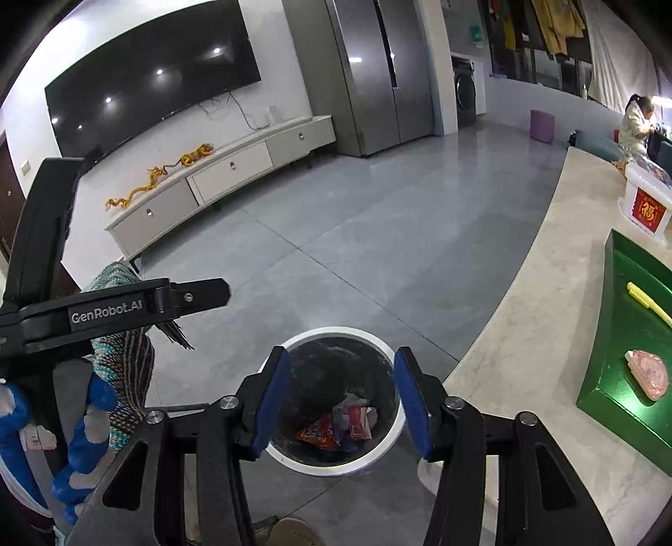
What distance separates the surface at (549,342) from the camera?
188 mm
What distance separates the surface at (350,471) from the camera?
271 mm
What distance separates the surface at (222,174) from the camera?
1478 mm
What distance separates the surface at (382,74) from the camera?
1430 mm
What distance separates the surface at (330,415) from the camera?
499 mm
